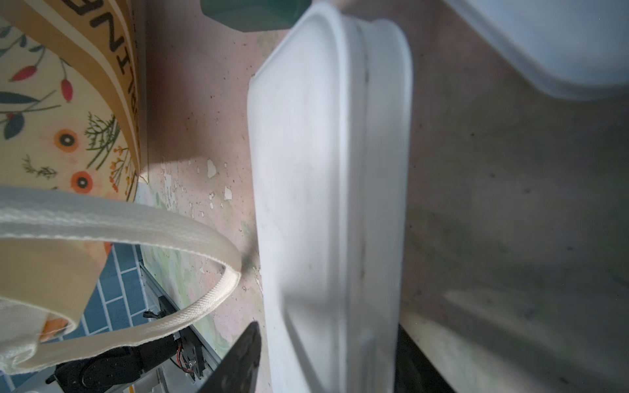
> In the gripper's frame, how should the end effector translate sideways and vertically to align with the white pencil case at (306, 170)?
Move 4 millimeters to the left and 64 millimeters up.
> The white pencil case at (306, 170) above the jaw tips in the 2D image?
Yes.
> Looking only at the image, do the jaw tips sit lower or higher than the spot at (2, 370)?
In the image, the jaw tips appear higher than the spot at (2, 370).
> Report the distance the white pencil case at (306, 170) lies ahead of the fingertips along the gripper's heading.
6 millimeters more.
